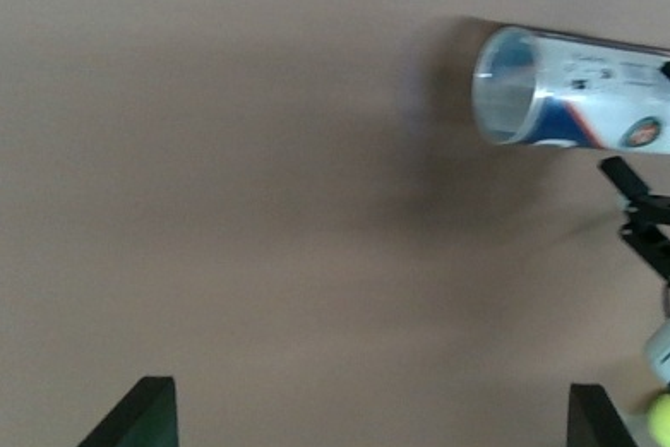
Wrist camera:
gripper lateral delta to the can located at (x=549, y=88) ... Right 8.9 cm
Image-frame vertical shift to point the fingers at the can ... Up
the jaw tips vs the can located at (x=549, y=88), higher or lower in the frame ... Lower
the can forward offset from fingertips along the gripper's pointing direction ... 23.7 cm
